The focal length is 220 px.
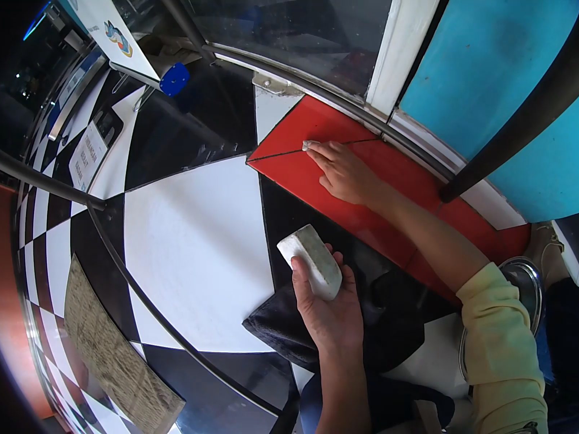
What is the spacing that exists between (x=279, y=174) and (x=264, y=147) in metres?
0.070

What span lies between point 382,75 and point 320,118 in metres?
0.192

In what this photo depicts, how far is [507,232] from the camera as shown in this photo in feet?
1.028

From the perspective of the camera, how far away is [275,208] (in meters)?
0.421

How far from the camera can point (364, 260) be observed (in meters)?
0.383

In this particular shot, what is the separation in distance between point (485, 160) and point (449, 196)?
0.164 meters

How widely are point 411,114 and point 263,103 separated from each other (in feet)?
1.061

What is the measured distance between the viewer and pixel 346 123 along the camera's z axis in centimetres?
43.1

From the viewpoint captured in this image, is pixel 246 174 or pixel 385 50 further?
pixel 246 174

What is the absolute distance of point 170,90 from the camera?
18.94 inches

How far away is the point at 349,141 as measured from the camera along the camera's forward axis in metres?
0.428

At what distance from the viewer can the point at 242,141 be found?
2.558 ft

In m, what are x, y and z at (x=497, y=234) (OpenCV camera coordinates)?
(0.472, 0.041, 0.343)

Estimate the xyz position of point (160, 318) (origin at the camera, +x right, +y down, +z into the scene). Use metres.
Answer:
(-0.242, 0.184, 0.330)

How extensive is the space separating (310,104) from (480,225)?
1.584 feet

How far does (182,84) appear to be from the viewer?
1.643 feet

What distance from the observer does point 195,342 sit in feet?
1.304

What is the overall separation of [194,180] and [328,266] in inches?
13.90

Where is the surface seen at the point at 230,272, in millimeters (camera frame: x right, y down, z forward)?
(-116, 107, 414)

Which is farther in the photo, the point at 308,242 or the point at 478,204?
the point at 478,204
